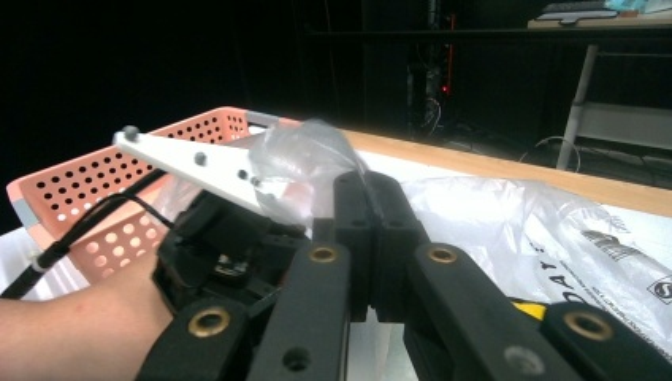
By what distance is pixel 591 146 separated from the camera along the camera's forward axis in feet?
5.04

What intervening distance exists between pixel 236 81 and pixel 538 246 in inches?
52.39

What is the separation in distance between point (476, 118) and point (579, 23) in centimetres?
103.7

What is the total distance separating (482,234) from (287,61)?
135.1 centimetres

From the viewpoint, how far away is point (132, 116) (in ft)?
3.57

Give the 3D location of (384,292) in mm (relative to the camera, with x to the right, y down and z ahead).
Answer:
(12, 25, 83)

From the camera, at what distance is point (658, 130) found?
1303 millimetres

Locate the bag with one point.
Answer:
[306, 156]

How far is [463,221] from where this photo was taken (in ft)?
1.15

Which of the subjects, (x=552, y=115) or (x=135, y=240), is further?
(x=552, y=115)

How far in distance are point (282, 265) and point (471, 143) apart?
1.92 metres

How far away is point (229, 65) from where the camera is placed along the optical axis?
1.35 meters

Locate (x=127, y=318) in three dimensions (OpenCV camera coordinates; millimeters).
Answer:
(-104, 64, 172)

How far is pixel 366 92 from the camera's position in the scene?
1555 mm

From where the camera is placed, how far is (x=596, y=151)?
156.7 centimetres

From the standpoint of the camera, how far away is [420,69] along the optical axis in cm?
196.6

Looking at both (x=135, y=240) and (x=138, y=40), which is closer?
(x=135, y=240)

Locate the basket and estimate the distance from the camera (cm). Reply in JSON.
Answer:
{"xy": [86, 186], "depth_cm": 44.7}

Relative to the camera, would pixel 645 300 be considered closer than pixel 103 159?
Yes
